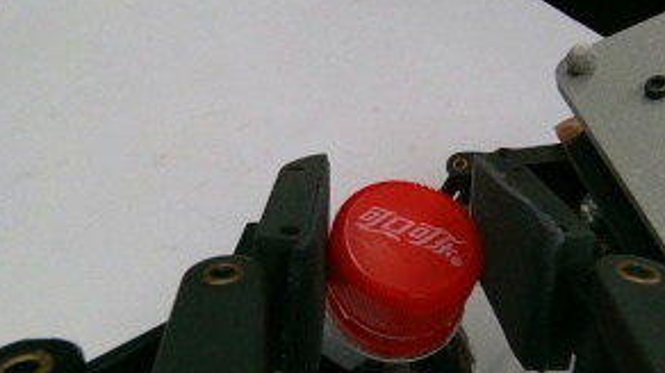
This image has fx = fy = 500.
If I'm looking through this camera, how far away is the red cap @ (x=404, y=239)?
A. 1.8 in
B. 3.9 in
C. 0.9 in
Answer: B
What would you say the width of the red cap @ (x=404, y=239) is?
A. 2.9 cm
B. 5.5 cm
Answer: A
